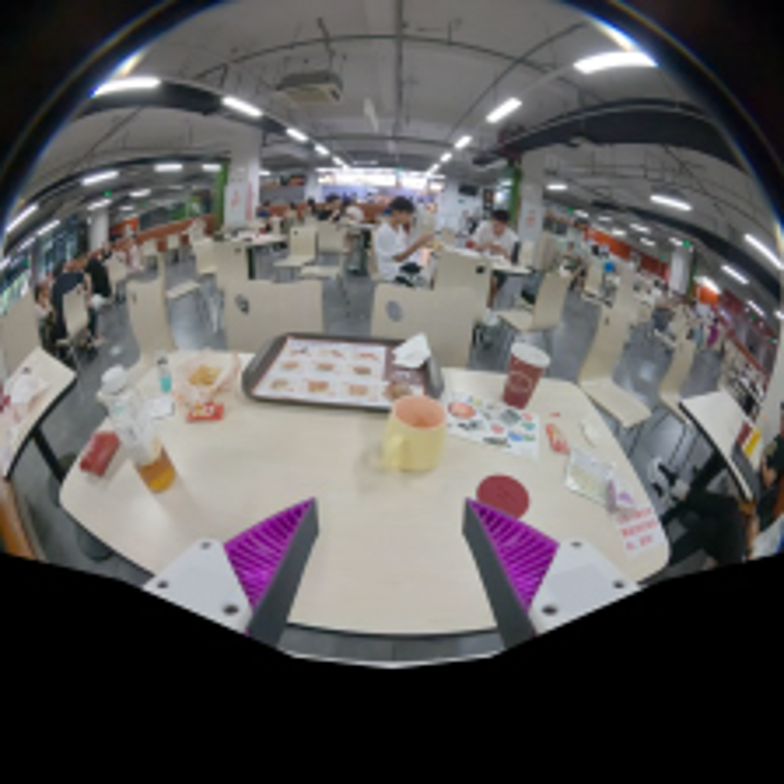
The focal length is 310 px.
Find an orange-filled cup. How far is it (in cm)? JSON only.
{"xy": [418, 435], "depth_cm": 43.1}
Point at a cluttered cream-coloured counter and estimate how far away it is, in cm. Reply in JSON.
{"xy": [351, 474], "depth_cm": 46.1}
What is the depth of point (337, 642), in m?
0.77
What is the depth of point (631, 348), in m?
3.50
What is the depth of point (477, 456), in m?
0.51
